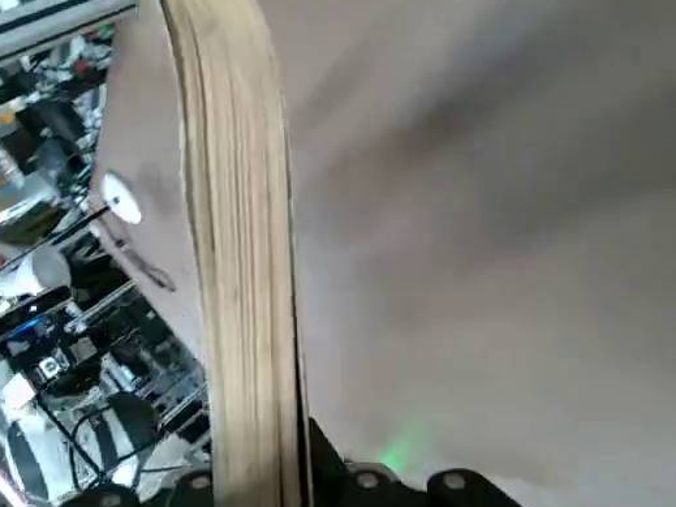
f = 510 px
Seen from the camera, the point at (x=649, y=382) lies at a depth of 44.9 cm.
The picture puts the point at (x=116, y=134) at a depth of 100.1 cm.
The point at (x=192, y=498) appears at a camera distance of 10.3 cm.
Seen from the camera, the point at (x=547, y=101) lies at a depth of 36.3 cm.
